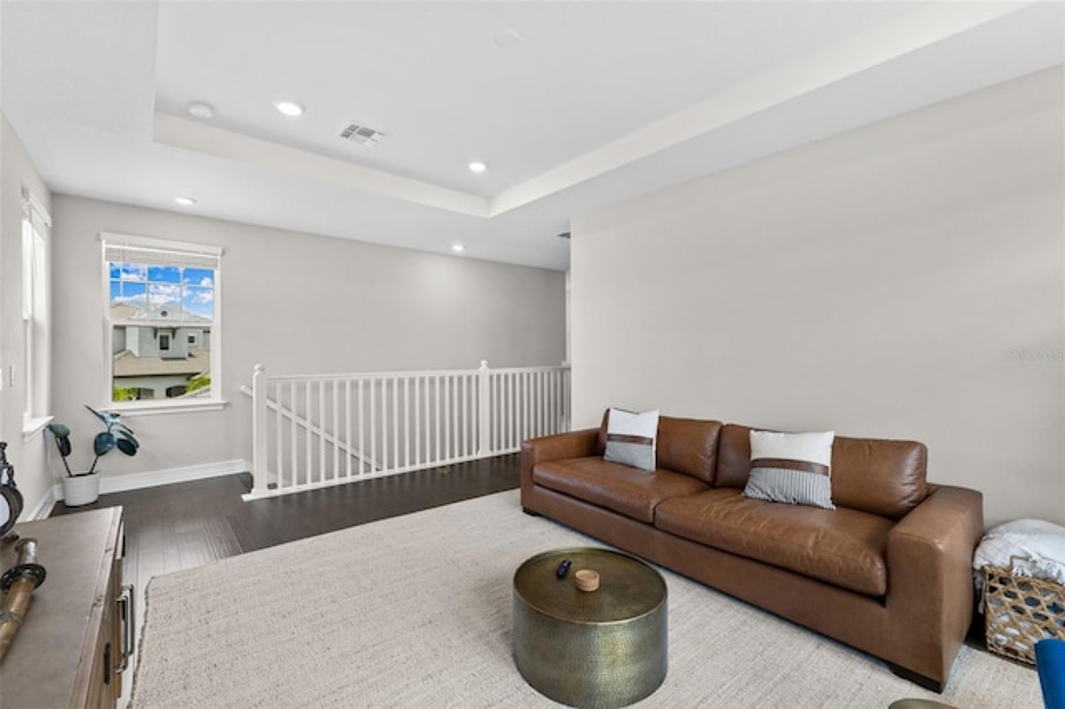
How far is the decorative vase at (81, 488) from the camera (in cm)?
391.2
